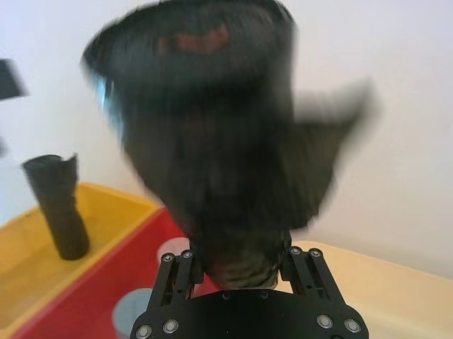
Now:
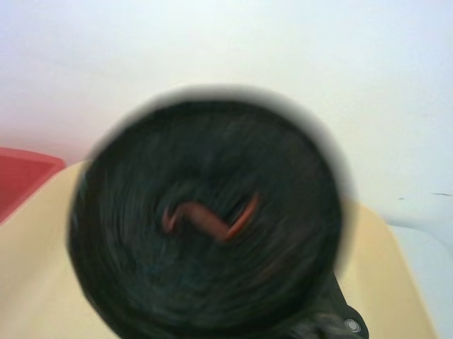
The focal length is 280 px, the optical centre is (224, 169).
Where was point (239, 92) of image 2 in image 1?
out of view
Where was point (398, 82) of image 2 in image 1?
out of view
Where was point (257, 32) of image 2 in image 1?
out of view
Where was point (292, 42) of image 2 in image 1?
out of view
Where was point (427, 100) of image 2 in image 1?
out of view
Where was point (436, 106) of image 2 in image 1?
out of view
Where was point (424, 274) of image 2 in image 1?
out of view
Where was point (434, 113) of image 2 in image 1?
out of view
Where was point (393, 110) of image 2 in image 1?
out of view
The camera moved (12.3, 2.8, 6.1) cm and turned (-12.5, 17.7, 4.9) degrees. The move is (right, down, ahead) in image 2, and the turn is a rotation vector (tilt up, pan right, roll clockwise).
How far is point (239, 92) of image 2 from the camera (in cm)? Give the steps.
Same point in image 1: out of view, so can't triangulate
Depth ≈ 26.9 cm
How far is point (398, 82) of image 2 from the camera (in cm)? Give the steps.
Same point in image 1: out of view, so can't triangulate
Depth ≈ 22.0 cm
